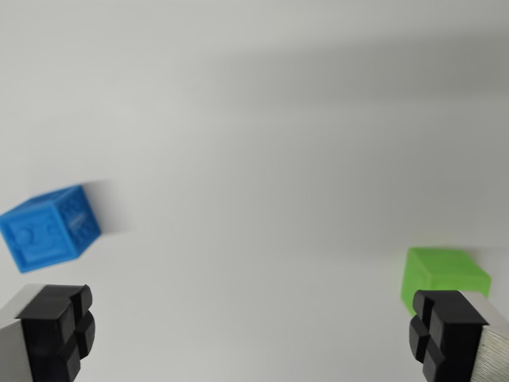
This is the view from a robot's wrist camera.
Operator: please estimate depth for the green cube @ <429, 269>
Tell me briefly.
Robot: 348 mm or so.
